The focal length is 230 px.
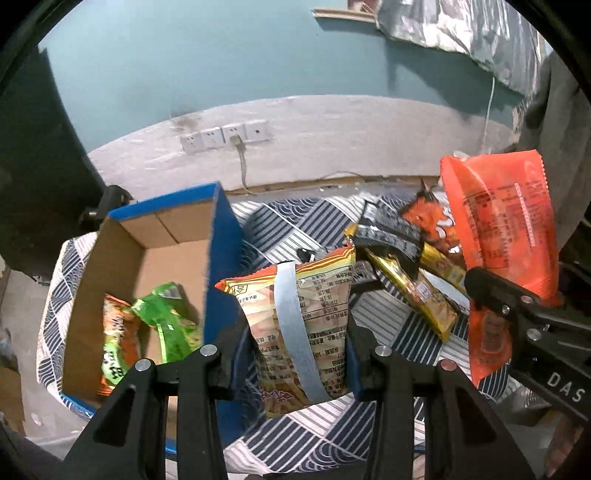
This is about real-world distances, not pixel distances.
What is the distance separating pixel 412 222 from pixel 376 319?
15.4 centimetres

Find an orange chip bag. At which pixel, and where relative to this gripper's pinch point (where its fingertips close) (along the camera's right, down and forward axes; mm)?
(432, 218), offset (213, -82, 170)

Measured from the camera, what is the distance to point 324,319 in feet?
0.296

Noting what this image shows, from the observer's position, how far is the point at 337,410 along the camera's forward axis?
0.714 ft

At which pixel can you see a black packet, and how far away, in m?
[391,232], 0.285 m

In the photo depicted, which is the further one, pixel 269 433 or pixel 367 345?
pixel 269 433

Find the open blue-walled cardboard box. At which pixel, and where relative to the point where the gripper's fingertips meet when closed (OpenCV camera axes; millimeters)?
(218, 236), offset (-84, -49, 112)

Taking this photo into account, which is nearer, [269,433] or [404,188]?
[269,433]

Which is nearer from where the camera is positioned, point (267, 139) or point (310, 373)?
point (310, 373)

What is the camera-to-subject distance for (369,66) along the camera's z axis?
0.538 metres

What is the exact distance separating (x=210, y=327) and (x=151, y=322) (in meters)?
0.122

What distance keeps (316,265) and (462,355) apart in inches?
12.39

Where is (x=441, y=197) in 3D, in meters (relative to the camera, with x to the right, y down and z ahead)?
(0.312, -0.109, 0.396)

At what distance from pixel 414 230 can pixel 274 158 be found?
0.699 m

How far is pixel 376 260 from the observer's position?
1.005 ft

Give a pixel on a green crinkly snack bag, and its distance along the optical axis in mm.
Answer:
(166, 321), 233 mm

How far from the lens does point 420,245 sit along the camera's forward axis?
0.278 m

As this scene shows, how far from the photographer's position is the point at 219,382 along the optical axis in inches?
2.53

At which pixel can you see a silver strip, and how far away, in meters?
[299, 321], 0.087 meters

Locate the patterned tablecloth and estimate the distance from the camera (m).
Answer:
[399, 325], 0.288 m

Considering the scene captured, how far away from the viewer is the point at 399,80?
22.46 inches

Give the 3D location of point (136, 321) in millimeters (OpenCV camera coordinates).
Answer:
(-233, 106, 264)

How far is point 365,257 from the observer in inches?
12.80
